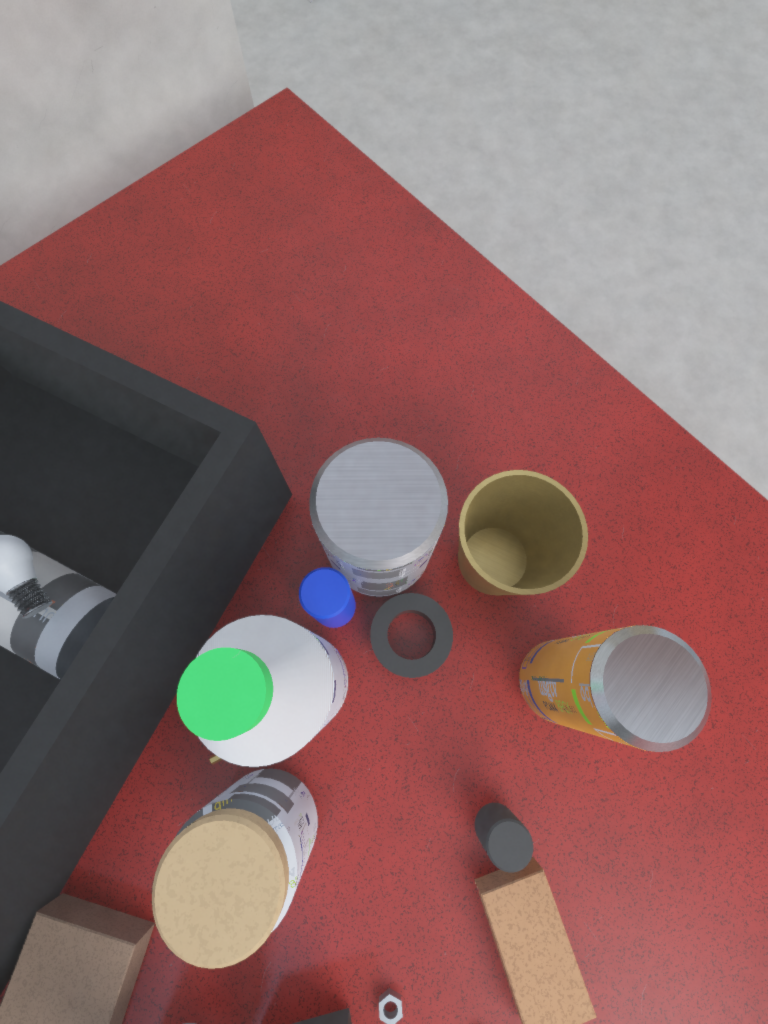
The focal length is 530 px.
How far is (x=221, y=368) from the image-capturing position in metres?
0.425

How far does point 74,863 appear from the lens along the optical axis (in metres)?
0.321

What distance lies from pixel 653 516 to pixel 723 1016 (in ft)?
0.985

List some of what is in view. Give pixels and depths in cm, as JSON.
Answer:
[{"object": "jar", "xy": [234, 869], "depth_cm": 23.0}, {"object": "can", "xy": [620, 686], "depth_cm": 22.9}]

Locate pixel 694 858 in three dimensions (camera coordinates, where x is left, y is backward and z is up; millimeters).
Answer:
(-192, -328, -215)

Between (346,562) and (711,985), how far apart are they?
329 millimetres

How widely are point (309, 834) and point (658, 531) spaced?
0.308 meters

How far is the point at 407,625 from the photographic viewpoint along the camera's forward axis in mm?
367

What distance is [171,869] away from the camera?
23.0cm

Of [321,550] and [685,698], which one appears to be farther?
[321,550]

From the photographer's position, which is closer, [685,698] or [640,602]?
[685,698]

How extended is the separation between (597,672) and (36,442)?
1.363ft

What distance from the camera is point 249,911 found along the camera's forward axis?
0.226 m

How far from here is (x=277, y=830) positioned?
250mm

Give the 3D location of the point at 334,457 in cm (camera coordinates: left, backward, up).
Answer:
(2.7, -28.6, 2.9)

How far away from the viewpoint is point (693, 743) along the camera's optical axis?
347 mm

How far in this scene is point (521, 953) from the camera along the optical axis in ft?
0.963

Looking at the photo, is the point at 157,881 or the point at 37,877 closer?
the point at 157,881
